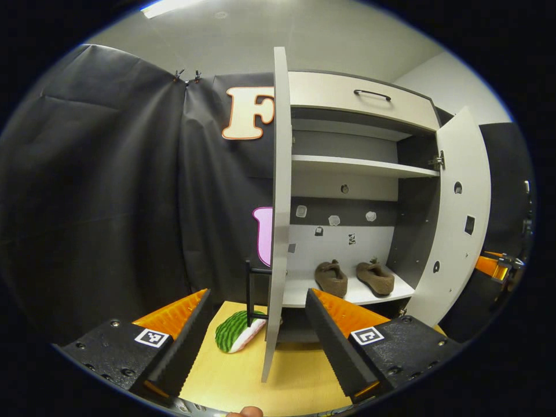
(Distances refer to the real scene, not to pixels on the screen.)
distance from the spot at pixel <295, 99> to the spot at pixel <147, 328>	51.7 cm
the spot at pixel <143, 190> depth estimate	48.3 cm
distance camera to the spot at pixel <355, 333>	6.6 cm
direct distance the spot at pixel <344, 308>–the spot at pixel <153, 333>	11.7 cm
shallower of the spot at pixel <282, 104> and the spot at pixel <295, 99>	the spot at pixel <282, 104>
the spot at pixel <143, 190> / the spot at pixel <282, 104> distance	54.8 cm
